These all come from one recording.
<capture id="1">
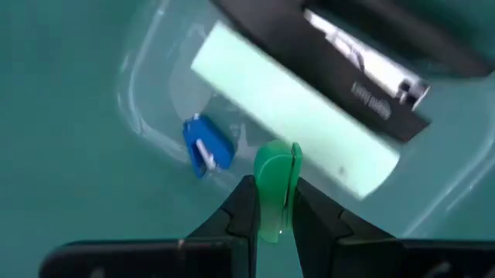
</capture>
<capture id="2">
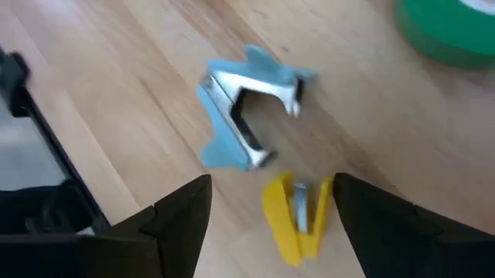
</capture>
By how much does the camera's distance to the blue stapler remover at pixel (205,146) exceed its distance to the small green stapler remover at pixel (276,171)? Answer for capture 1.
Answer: The camera's distance to the blue stapler remover at pixel (205,146) is greater than its distance to the small green stapler remover at pixel (276,171) by 75 millimetres.
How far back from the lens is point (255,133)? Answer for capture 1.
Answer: Point (255,133) has a depth from the camera of 169 millimetres.
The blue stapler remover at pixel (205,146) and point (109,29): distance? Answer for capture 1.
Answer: Going straight from the blue stapler remover at pixel (205,146) to point (109,29) covers 86 millimetres.
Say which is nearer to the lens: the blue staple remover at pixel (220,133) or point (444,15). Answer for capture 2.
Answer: The blue staple remover at pixel (220,133) and point (444,15) differ in depth, and the closer of them is point (444,15).
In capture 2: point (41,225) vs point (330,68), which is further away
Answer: Between point (41,225) and point (330,68), the one lying at greater depth is point (41,225).
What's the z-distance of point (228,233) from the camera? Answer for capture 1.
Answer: The distance from the camera to point (228,233) is 61 millimetres.
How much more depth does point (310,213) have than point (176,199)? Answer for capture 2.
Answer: Along the optical axis, point (310,213) is offset behind point (176,199) by 34 millimetres.
